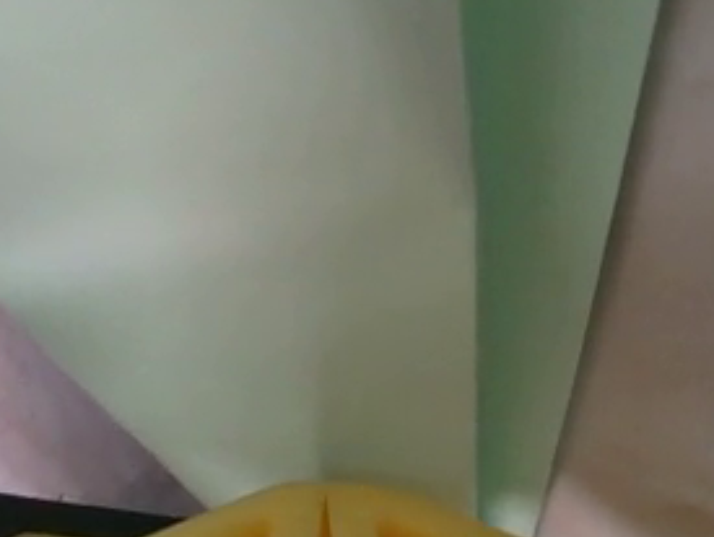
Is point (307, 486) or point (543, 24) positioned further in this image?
point (307, 486)

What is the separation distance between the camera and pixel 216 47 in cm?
8.6

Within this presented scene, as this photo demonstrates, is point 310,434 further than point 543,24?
Yes

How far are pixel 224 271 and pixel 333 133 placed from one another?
0.020 metres

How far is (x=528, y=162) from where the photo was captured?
74mm

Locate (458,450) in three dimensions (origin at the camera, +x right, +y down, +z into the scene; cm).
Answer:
(0.8, 1.5, 8.9)

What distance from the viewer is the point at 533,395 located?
0.086m

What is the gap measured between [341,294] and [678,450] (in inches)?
1.23

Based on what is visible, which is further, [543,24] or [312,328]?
[312,328]

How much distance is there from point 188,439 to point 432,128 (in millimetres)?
47

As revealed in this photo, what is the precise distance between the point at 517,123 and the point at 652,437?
33 millimetres

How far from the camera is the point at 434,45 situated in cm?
7.2

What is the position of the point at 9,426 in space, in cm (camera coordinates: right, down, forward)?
(-6.8, 3.1, 20.1)

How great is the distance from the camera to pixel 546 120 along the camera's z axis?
71mm

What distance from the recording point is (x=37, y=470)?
199 mm

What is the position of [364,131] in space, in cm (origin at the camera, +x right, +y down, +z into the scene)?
(0.1, -1.1, 7.9)

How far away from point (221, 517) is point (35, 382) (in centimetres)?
11.0

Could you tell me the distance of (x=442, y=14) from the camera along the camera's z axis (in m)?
0.071

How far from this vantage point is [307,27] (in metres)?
0.078

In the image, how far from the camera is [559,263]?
3.05 inches

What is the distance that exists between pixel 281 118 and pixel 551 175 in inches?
0.90
